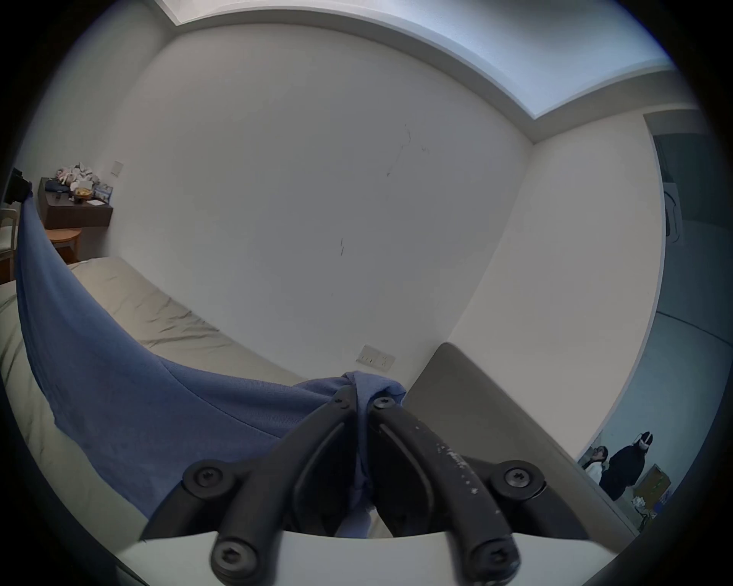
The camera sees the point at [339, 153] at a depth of 82.9 cm.
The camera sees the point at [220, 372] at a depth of 71.3 cm.
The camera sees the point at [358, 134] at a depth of 81.7 cm.
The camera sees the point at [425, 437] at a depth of 6.3 cm.
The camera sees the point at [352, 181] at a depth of 86.3 cm.
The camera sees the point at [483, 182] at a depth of 91.8 cm.
